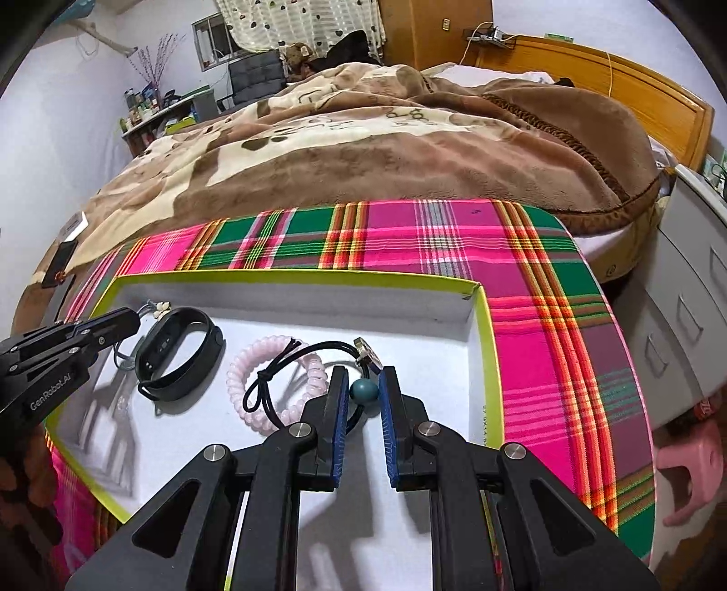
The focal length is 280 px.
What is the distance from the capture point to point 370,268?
0.19m

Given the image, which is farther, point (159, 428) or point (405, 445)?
point (159, 428)

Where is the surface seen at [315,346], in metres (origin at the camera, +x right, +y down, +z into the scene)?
(-0.023, 0.021, 0.138)

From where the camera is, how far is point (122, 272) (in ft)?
0.78

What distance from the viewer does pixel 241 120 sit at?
78.3cm

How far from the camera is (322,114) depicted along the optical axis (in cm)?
71.1

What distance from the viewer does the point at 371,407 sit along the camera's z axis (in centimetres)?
12.7

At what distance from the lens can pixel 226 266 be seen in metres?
0.21

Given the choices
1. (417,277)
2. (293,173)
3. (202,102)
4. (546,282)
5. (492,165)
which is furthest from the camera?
(202,102)

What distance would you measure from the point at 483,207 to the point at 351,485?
0.759 ft

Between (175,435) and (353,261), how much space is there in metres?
0.16

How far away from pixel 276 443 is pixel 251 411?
0.06m

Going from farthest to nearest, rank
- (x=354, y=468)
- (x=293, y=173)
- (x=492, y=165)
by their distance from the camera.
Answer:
(x=293, y=173), (x=492, y=165), (x=354, y=468)

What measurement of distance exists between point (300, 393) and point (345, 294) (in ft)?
0.18

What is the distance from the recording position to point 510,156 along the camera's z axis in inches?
16.24

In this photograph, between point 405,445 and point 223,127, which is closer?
point 405,445

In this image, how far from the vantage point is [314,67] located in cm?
149.7

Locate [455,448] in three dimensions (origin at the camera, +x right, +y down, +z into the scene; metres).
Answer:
(0.026, 0.040, 0.067)

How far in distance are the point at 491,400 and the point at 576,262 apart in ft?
0.52

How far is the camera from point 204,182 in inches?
19.45

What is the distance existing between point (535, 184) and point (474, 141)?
18.6 centimetres

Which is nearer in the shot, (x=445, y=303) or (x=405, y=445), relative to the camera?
(x=405, y=445)

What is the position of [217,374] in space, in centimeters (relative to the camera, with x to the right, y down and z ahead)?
(-8.4, 4.0, 14.5)
